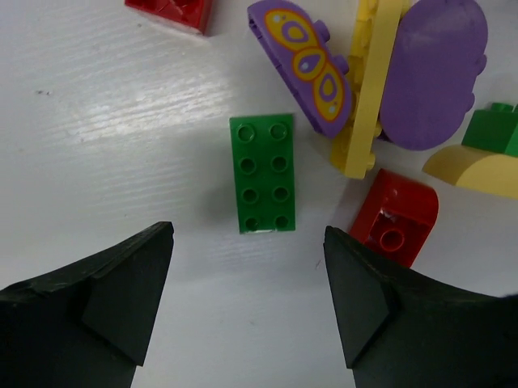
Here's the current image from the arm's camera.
### Would a coin placed midway between the long yellow brick at (368, 97) and the flat green eight-stud plastic brick at (261, 173) be on the left of the flat green eight-stud plastic brick at (261, 173) in the photo?
no

### After swapping the positions of the small red round-cornered brick at (394, 218) and the flat green eight-stud plastic brick at (261, 173) in an editor, which side of the small red round-cornered brick at (394, 218) is the flat green eight-stud plastic brick at (261, 173) on, left or right?
right

### Would it be false to say the small red round-cornered brick at (394, 218) is to the left of the small green block at (495, 129) from the camera's view?
no

### Suppose the small green block at (495, 129) gets flicked horizontally so it leaves the picture as soon as possible. Does it go left or right?
right

### If the purple rounded brick at (433, 73) is the target, which direction of camera turn would worsen the aim, left or right?
left

